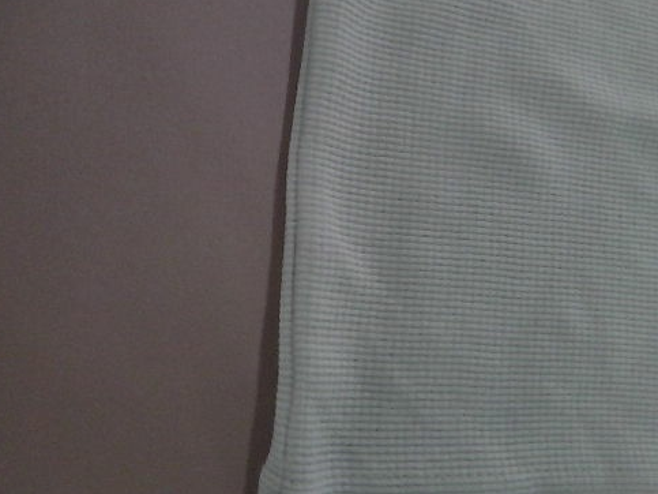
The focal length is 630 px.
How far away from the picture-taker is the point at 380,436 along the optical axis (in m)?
0.174

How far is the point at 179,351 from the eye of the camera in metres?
0.160

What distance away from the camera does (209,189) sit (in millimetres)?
164

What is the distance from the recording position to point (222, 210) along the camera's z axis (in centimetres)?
16.5

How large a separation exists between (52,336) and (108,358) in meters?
0.014

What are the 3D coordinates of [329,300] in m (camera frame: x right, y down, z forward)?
(0.000, 0.014, 0.171)

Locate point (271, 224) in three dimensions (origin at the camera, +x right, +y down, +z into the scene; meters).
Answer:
(-0.015, -0.006, 0.169)

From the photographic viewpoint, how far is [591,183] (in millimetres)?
198

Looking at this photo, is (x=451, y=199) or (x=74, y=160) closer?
(x=74, y=160)

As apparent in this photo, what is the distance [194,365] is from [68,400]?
1.18 inches

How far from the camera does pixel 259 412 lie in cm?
16.5

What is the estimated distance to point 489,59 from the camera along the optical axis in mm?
192

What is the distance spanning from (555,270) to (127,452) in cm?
13.0

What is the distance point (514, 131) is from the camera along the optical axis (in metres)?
0.191

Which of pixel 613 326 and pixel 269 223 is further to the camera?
pixel 613 326

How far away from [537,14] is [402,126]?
6.1 cm

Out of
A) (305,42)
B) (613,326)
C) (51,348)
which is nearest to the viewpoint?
(51,348)

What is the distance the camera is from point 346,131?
177 millimetres

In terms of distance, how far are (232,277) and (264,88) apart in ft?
0.170

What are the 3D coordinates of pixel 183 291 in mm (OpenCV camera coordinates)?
(-37, 11, 161)

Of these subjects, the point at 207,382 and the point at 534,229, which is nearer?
the point at 207,382

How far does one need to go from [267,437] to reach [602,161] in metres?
0.132

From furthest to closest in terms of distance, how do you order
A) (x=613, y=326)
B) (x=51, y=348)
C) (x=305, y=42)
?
(x=613, y=326)
(x=305, y=42)
(x=51, y=348)
